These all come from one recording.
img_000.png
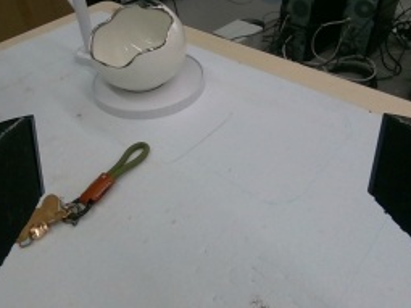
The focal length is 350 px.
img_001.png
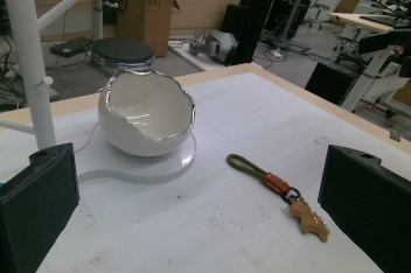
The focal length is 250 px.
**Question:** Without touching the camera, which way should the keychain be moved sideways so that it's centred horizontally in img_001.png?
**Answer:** Left.

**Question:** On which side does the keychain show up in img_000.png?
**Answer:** Left.

